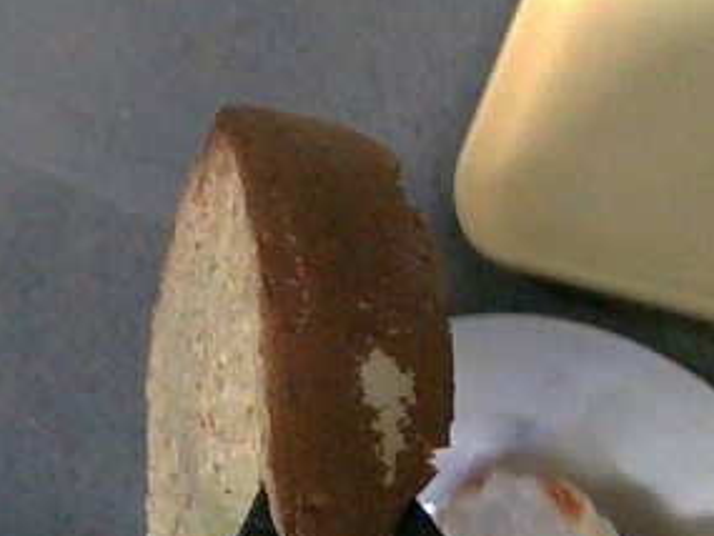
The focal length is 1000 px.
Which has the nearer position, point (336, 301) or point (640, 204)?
point (336, 301)

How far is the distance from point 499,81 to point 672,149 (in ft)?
0.192

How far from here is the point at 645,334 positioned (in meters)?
0.262

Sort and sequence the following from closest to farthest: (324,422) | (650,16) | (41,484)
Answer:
(324,422), (650,16), (41,484)

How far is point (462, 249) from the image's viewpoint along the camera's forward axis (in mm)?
309

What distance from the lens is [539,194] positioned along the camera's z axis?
296mm

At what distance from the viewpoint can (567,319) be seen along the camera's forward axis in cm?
27.9

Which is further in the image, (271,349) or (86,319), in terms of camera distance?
(86,319)

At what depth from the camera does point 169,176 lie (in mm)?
435

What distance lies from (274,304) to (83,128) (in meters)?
0.443

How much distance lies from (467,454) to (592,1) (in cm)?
14.3

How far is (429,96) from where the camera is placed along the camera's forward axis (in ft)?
1.122

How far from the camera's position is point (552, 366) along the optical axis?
0.255m

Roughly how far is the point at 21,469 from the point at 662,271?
30.7 cm

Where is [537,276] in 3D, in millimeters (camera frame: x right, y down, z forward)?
(50, 3, 288)

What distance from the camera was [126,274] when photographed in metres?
0.433

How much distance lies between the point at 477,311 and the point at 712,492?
0.311 ft

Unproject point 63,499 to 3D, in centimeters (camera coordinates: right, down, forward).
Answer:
(-12.4, 9.8, 41.2)

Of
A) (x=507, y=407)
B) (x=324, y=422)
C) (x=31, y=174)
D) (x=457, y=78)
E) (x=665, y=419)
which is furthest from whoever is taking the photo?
(x=31, y=174)

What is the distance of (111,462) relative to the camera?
398 millimetres

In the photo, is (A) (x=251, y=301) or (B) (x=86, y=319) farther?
(B) (x=86, y=319)

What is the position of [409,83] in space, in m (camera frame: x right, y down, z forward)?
(0.018, -0.064, 0.350)
